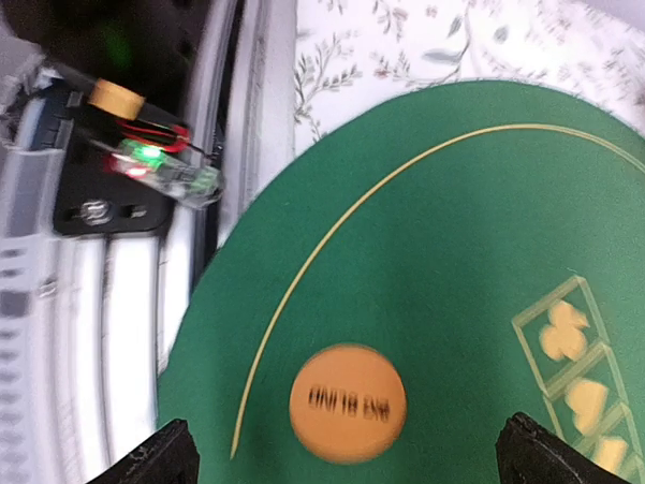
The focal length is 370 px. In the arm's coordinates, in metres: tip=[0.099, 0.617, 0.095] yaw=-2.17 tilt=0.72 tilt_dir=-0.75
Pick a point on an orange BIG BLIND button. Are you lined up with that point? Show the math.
Orange BIG BLIND button: at (347, 402)
Where the gripper would land if it went straight down: (331, 413)
Gap right in the image: about 0.007 m
Gap up in the image: about 0.005 m
Image right, in the arm's axes = (cos(yaw), sin(yaw)) = (cos(-2.17), sin(-2.17)) = (-0.564, -0.826)
Image up, in the arm's axes = (-sin(yaw), cos(yaw)) = (0.826, -0.564)
Move = gap right * image right + gap up * image up = 0.007 * (-0.564, -0.826) + 0.005 * (0.826, -0.564) = (0.000, -0.009) m
Goal = tip + move = (0.099, 0.617) + (0.000, -0.009) = (0.099, 0.608) m
Distance to move = sqrt(0.000^2 + (-0.009)^2) = 0.009 m
Lined up (within 0.02 m)? 0.009 < 0.02, so yes
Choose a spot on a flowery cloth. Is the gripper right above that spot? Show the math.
Flowery cloth: at (366, 53)
Where the gripper would land if it went straight down: (331, 413)
Gap right in the image: about 0.022 m
Gap up in the image: about 0.194 m
Image right, in the arm's axes = (cos(yaw), sin(yaw)) = (cos(-2.17), sin(-2.17)) = (-0.564, -0.826)
Image up, in the arm's axes = (-sin(yaw), cos(yaw)) = (0.826, -0.564)
Move = gap right * image right + gap up * image up = 0.022 * (-0.564, -0.826) + 0.194 * (0.826, -0.564) = (0.148, -0.128) m
Goal = tip + move = (0.099, 0.617) + (0.148, -0.128) = (0.247, 0.489) m
Distance to move = sqrt(0.148^2 + (-0.128)^2) = 0.196 m
Lined up (within 0.02 m)? 0.196 >= 0.02, so no
